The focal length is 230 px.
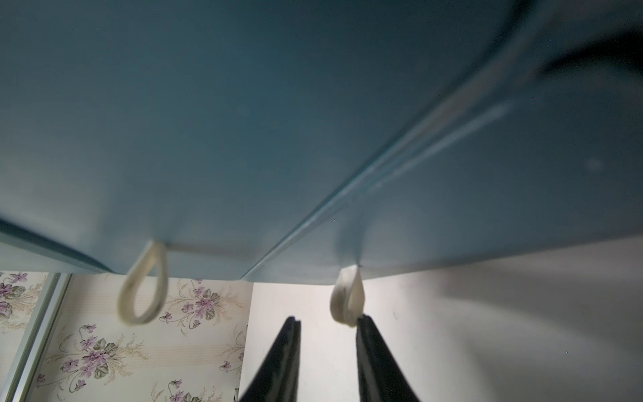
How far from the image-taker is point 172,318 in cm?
54.1

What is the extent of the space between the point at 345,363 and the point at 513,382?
4.36 inches

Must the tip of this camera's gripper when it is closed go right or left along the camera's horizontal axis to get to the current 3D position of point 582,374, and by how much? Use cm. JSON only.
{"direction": "right", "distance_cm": 7.1}

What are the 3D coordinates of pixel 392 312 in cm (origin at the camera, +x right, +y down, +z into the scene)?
(4.0, 6.0, 12.8)

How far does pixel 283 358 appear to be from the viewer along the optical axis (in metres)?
0.07

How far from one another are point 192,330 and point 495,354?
0.65 metres

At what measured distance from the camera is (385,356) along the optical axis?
7.0 centimetres

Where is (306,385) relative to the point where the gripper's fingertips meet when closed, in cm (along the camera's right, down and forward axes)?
(-1.4, 11.0, 11.4)

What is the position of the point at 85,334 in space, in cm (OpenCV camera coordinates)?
(-49.9, 26.4, 47.4)

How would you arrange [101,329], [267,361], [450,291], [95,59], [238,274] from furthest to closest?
[101,329] > [238,274] > [450,291] > [267,361] > [95,59]

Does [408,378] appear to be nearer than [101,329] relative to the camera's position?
Yes

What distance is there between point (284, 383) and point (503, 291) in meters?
0.08

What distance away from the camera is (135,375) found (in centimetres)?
49.0

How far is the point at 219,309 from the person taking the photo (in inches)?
22.90

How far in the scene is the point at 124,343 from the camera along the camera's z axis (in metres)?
0.50

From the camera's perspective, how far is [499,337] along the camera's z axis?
80mm

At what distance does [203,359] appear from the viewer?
54.3 centimetres

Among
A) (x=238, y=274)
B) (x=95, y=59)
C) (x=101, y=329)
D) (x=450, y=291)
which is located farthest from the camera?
(x=101, y=329)

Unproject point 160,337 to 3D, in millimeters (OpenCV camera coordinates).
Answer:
(-374, 297, 523)

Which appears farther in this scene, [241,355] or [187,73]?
[241,355]

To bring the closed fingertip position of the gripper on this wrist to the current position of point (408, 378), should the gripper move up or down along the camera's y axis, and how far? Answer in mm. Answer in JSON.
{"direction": "down", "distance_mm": 31}

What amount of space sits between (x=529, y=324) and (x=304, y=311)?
20.3 centimetres

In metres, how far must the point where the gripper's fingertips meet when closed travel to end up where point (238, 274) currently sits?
0.06

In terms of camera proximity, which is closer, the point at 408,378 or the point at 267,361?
the point at 267,361

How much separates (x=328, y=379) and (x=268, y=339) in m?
0.21

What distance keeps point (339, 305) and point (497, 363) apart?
5.9 centimetres

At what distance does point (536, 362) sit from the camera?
70 mm
